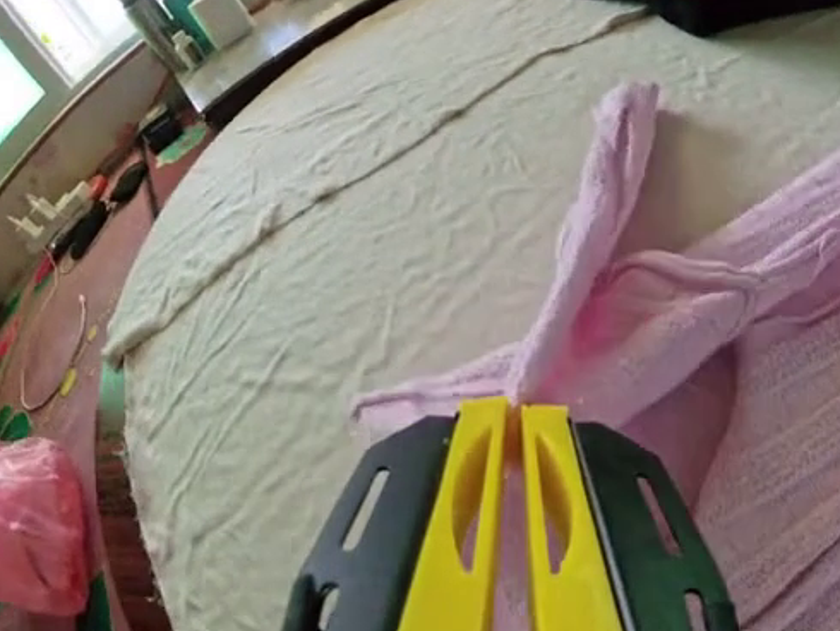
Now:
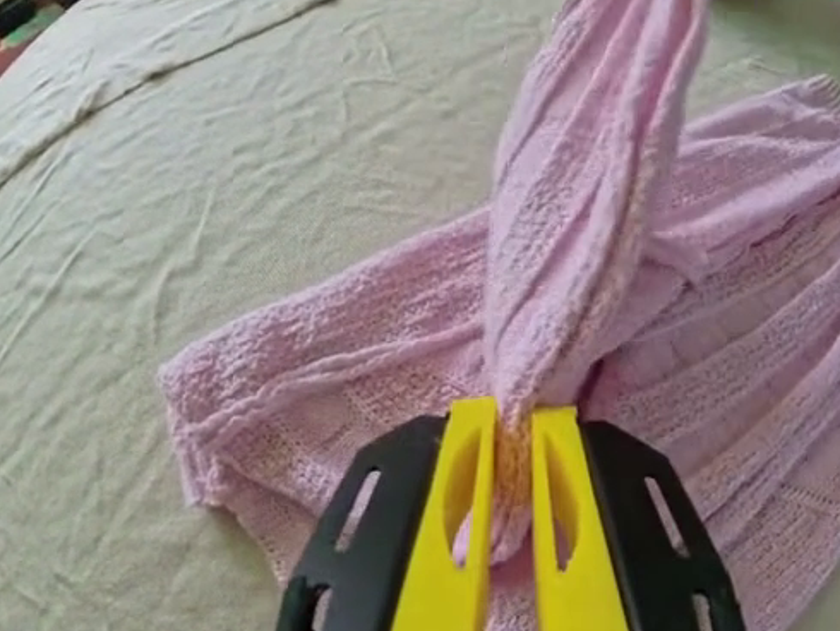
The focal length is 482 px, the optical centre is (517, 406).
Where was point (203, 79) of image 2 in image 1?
[366, 199]
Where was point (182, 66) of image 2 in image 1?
[345, 187]
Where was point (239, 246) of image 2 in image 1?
[421, 345]
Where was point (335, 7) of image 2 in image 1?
[465, 120]
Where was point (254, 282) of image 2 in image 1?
[437, 374]
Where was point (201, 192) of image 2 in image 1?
[383, 301]
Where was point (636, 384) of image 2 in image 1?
[754, 440]
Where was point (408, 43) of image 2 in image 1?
[535, 148]
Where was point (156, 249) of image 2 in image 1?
[352, 349]
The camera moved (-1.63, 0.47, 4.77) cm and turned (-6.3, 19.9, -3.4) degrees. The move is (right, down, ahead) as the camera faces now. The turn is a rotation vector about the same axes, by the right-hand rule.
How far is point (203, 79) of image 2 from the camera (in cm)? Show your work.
In image 1: (366, 199)
Lens distortion: too large to triangulate
Estimated depth ≈ 27.4 cm
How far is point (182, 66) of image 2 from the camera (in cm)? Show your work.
In image 1: (345, 187)
Lens distortion: too large to triangulate
Estimated depth ≈ 28.0 cm
